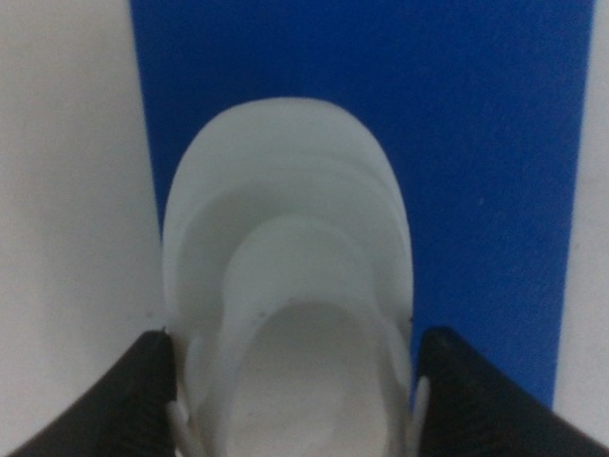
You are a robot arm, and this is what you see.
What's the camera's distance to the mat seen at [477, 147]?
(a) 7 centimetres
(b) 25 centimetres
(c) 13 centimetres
(c) 13 centimetres

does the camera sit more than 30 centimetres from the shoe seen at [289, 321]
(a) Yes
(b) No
(b) No

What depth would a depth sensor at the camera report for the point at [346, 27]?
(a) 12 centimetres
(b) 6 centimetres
(a) 12 centimetres

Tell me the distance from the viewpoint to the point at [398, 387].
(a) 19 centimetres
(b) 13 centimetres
(b) 13 centimetres

